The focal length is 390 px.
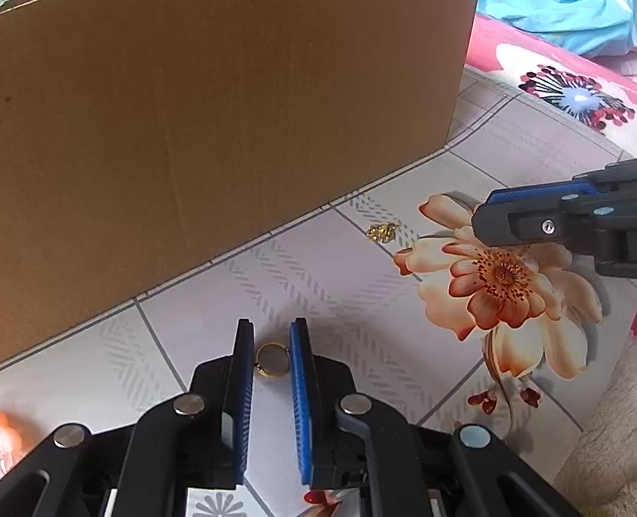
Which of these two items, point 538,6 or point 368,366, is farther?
point 538,6

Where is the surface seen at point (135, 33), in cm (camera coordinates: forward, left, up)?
(7.6, 4.4, 5.6)

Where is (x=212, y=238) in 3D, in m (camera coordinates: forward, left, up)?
(0.147, 0.041, 0.008)

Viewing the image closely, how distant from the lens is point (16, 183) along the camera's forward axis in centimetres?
7.9

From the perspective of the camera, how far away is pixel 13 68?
60 mm

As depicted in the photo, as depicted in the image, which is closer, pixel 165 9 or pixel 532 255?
pixel 165 9

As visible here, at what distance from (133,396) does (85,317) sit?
0.126 feet

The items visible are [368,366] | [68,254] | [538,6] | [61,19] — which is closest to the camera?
[61,19]

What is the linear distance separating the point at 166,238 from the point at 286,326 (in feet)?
0.178

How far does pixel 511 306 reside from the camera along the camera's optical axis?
0.152m

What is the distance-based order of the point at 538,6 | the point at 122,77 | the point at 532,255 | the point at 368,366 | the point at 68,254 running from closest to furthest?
the point at 122,77, the point at 68,254, the point at 368,366, the point at 532,255, the point at 538,6

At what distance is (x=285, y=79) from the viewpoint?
0.119 meters

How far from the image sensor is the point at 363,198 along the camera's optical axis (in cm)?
19.2

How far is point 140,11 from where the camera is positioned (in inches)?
2.88

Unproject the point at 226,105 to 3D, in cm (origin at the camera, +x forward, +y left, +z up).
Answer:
(11.1, 2.8, 4.8)

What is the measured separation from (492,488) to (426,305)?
98mm

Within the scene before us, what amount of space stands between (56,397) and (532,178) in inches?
10.61

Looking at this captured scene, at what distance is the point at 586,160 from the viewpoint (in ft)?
0.713

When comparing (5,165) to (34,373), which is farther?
(34,373)

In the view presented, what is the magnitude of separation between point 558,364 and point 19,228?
19.7 centimetres

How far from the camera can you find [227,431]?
73 mm

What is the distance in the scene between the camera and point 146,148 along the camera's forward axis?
10.2cm

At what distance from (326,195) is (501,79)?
272 millimetres
